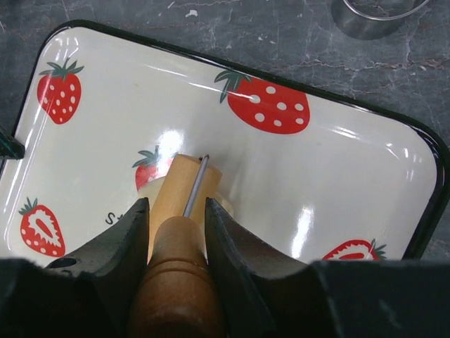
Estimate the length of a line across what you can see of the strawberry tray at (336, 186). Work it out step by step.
True span ≈ 36.1 cm
Edges: (14, 132), (422, 250)
Span in the image = √((422 - 14)² + (250 - 132)²) = 425 px
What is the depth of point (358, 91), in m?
0.230
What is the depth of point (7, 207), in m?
0.314
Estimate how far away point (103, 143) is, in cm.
28.7
